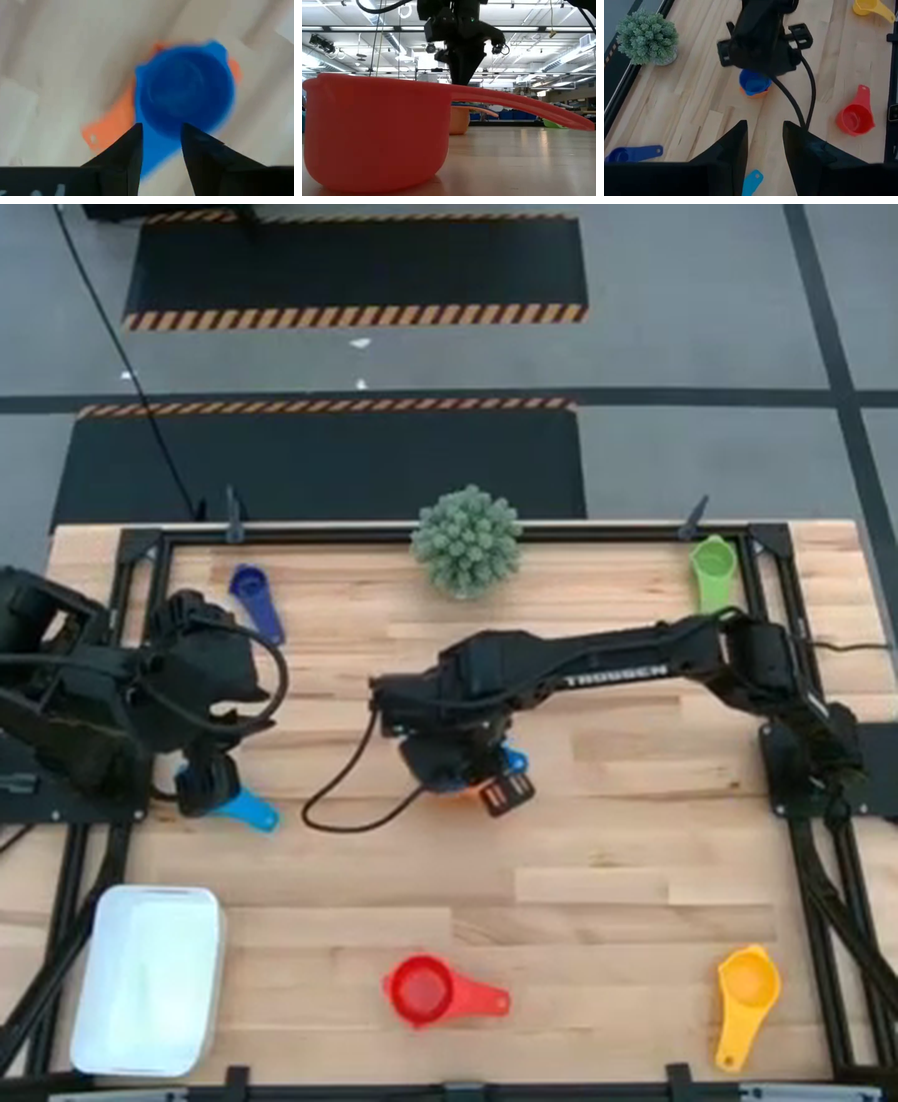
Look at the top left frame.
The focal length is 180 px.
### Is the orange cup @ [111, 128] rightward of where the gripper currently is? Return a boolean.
false

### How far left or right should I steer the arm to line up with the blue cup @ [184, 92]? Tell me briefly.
For the blue cup @ [184, 92]: 2.4 centimetres to the right.

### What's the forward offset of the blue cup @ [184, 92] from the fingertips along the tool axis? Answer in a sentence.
It's 6.0 centimetres.

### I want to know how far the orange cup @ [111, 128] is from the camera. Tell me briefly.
Roughly 20.4 centimetres from the viewpoint.

